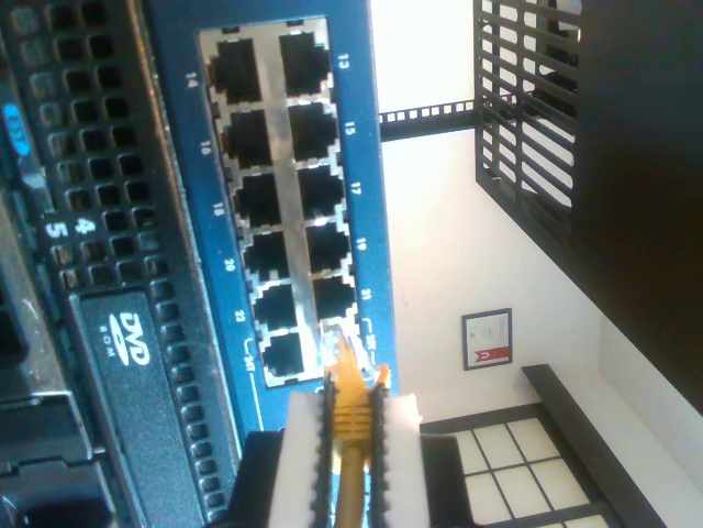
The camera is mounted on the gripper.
> 30 centimetres: is the spot at pixel 155,32 farther than that from the camera? True or false?
false
> 800 centimetres: is the spot at pixel 448,268 farther than that from the camera? True or false?
false
> 1000 centimetres: is the spot at pixel 625,363 farther than that from the camera? True or false?
false
> 10 centimetres: is the spot at pixel 213,378 farther than that from the camera? True or false?
true
> 200 centimetres: is the spot at pixel 501,404 farther than that from the camera? True or false?
true
> 700 centimetres: is the spot at pixel 460,231 farther than that from the camera? True or false?
false
